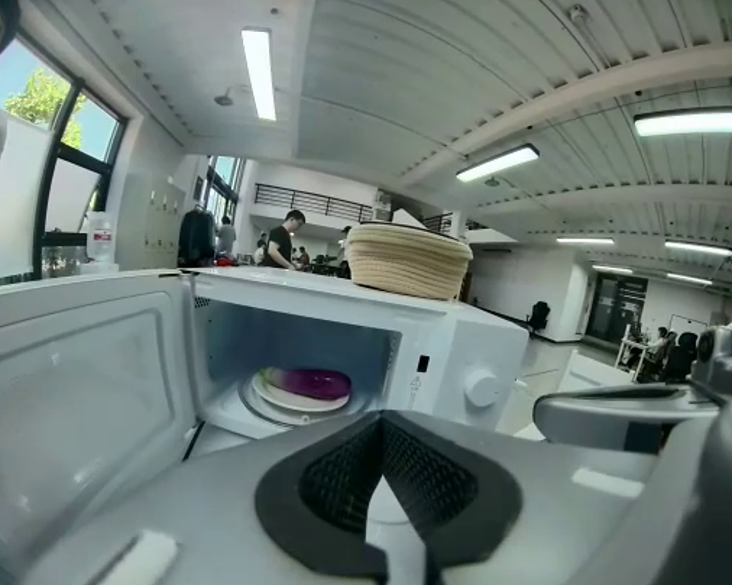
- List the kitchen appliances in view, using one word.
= Microwave
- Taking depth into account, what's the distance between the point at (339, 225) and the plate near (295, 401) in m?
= 4.92
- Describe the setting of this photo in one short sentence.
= It is a large, bright indoor workspace with people in the background.
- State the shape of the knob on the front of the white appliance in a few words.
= Round
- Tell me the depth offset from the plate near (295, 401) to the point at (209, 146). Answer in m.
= 2.39
